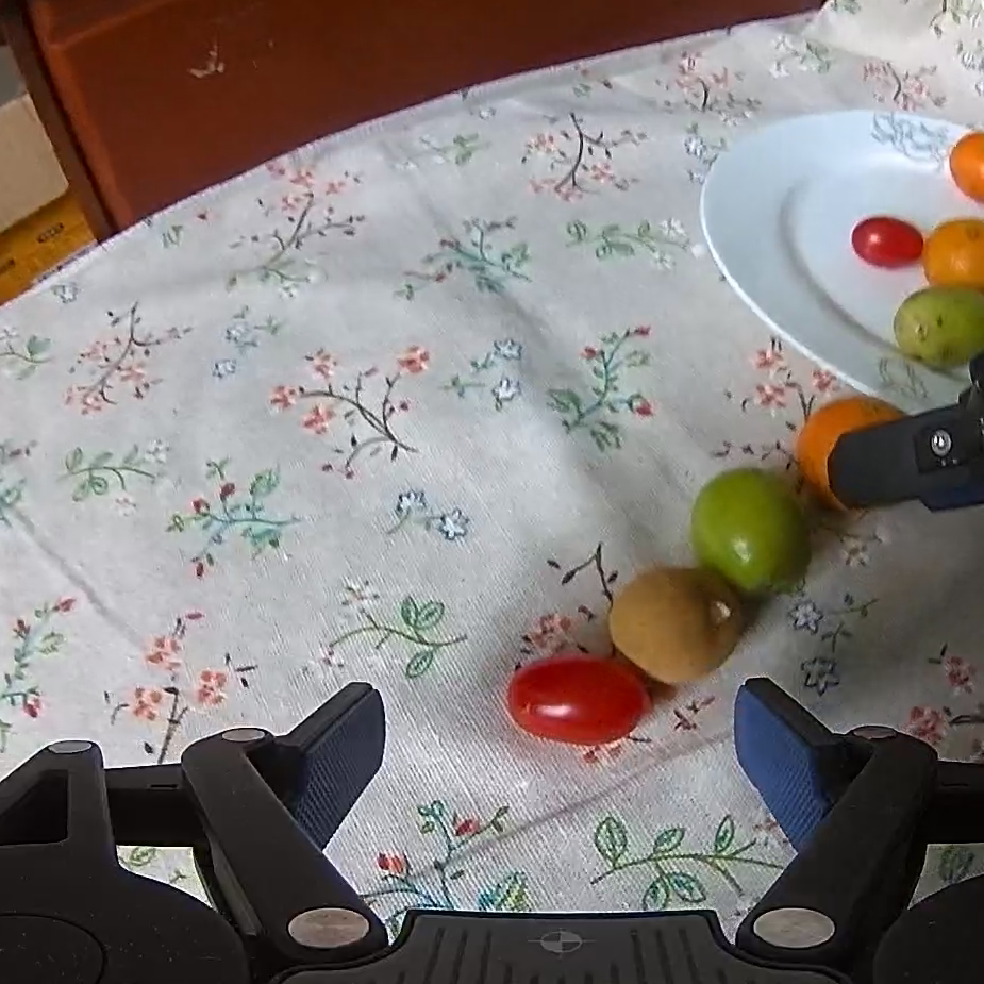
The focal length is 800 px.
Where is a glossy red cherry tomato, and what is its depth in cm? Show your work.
Position in the image: (577, 701)
Edge pixels: (505, 701), (652, 701)
Size in pixels = 652 − 505 = 147 px
Physical size ≈ 3.3 cm
Distance from the camera = focal length × physical size ÷ size in pixels = 800 × 3.3 ÷ 147 = 18.0 cm
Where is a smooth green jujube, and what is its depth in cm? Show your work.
Position in the image: (747, 526)
Edge pixels: (750, 468), (750, 595)
Size in pixels = 595 − 468 = 127 px
Physical size ≈ 3.1 cm
Distance from the camera = focal length × physical size ÷ size in pixels = 800 × 3.1 ÷ 127 = 19.5 cm
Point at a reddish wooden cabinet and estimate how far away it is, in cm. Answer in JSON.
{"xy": [402, 37], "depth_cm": 30.3}
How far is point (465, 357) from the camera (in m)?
0.25
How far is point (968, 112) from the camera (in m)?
0.35
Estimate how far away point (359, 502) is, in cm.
22.4
